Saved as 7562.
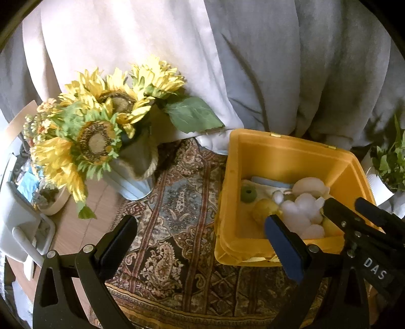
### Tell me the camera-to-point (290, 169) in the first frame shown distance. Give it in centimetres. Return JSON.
{"estimate_cm": 29.7}

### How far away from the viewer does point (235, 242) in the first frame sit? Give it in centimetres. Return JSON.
{"estimate_cm": 14.9}

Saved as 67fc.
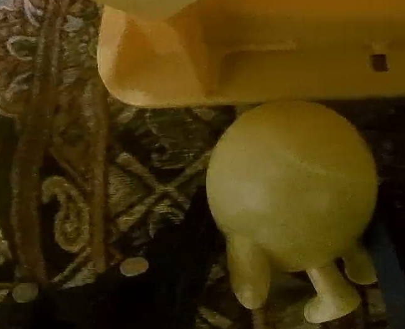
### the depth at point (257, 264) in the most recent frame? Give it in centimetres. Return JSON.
{"estimate_cm": 9.5}

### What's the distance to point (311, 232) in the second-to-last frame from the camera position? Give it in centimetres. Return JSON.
{"estimate_cm": 19.0}

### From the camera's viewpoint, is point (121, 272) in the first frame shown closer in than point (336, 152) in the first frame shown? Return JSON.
{"estimate": true}

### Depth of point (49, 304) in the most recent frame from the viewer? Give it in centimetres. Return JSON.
{"estimate_cm": 7.9}

